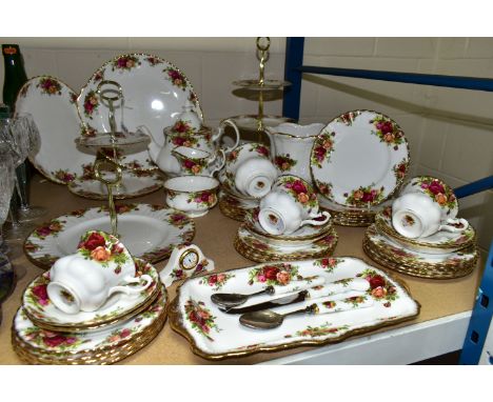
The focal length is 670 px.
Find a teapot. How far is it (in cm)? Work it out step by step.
Location: (186, 138)
Edge pixels: (149, 153), (233, 122)
Span in pixels = sqrt((233 - 149)^2 + (153 - 122)^2) = 90 px
Real span: about 15.0 cm
Depth = focal length * real span / span in pixels = 670 * 15.0 / 90 = 111.7 cm
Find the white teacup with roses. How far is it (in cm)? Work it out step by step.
Location: (94, 274)
Edge pixels: (47, 294), (132, 258)
Span in pixels = sqrt((132 - 47)^2 + (294 - 258)^2) = 92 px
Real span: about 9.7 cm
Depth = focal length * real span / span in pixels = 670 * 9.7 / 92 = 70.6 cm
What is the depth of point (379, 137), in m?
1.074
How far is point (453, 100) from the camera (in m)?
1.462
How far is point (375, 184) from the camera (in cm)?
108.0
